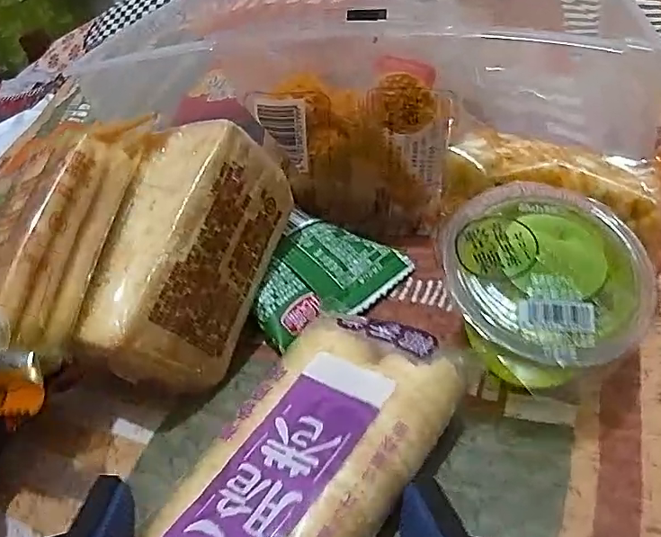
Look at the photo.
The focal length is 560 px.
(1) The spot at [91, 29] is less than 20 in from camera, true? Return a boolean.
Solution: false
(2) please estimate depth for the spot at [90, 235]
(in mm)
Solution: 137 mm or so.
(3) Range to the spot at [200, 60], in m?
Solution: The camera is 0.209 m from the spot at [200, 60].
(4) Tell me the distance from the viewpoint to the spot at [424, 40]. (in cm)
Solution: Around 17.7 cm.
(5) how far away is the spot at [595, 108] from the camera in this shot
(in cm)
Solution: The depth is 16.8 cm.
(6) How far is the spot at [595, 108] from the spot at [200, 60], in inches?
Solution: Best guess: 5.8 in.
